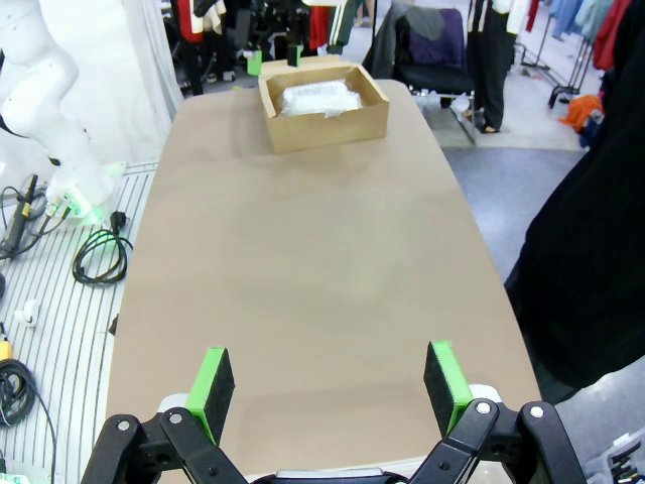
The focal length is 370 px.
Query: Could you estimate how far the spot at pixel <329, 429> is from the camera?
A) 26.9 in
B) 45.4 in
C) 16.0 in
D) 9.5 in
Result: C
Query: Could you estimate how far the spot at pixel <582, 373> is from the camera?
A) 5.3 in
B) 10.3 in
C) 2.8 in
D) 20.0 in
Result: D
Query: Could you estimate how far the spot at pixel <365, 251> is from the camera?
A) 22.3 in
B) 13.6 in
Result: A
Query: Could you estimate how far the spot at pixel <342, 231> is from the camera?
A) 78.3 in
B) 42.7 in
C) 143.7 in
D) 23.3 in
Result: D
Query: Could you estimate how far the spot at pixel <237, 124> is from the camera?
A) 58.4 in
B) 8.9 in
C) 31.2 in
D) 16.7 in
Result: C
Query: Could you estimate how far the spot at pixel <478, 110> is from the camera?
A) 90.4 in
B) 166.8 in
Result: A
